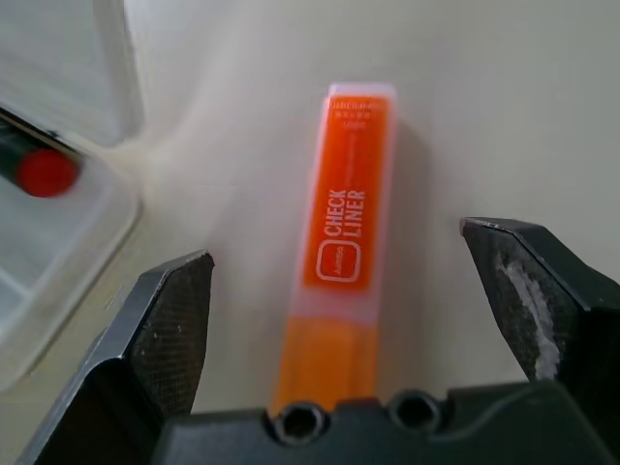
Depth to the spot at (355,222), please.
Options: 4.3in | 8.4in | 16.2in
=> 4.3in
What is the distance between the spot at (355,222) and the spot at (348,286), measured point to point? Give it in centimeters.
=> 1.8cm
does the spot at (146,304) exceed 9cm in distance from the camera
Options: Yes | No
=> No
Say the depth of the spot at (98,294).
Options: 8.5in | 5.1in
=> 5.1in
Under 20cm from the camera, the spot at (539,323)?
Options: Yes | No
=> Yes
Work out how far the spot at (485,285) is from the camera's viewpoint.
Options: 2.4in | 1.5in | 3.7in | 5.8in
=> 3.7in
